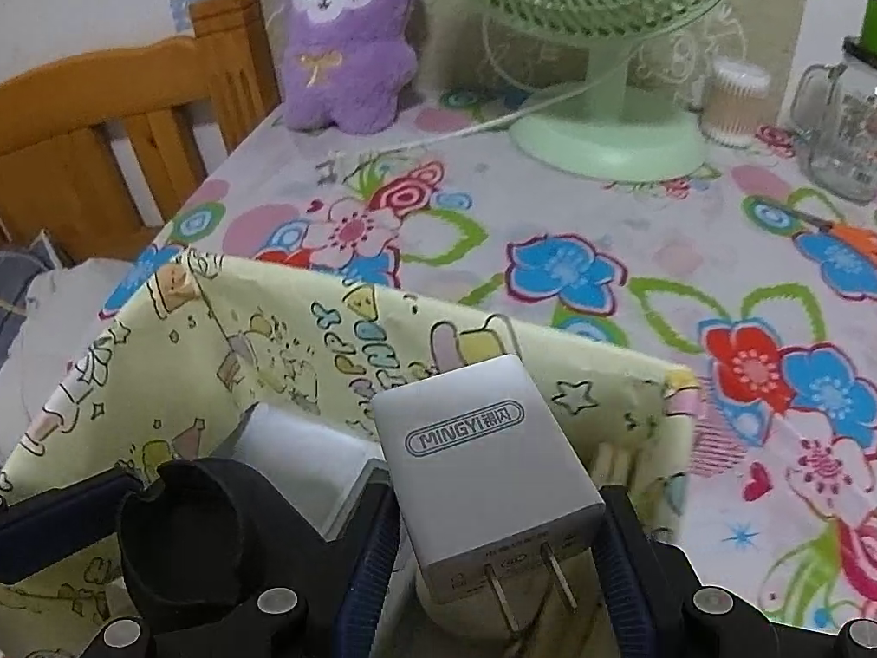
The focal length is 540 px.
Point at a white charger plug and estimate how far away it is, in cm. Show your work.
Position in the image: (496, 491)
Opposite edges: (406, 527), (584, 467)
Apparent span = sqrt((584 - 406)**2 + (527 - 467)**2) = 188 px
True span ~ 3.8 cm
Distance from the camera = focal length * true span / apparent span = 540 * 3.8 / 188 = 10.9 cm
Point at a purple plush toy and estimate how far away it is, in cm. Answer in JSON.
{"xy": [351, 57], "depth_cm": 39.6}
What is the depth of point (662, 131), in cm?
40.2
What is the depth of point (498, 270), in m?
0.316
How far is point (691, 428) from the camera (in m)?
0.133
